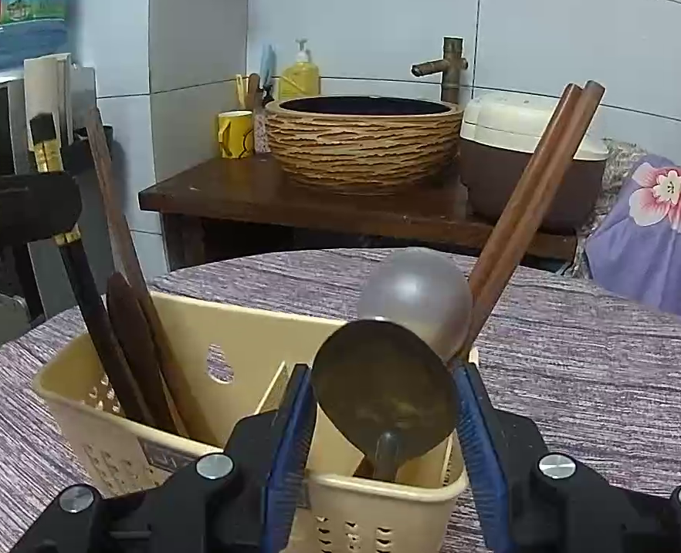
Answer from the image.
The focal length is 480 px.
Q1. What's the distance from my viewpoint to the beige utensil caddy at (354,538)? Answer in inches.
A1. It's about 4.9 inches away.

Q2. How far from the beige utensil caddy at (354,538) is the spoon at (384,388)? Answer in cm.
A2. Close to 5.0 centimetres.

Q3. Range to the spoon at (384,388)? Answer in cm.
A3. Around 11.6 centimetres.

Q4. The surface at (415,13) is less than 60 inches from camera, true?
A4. yes

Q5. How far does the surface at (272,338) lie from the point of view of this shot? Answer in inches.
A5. It's 7.2 inches away.

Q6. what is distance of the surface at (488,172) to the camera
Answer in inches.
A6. About 25.8 inches.

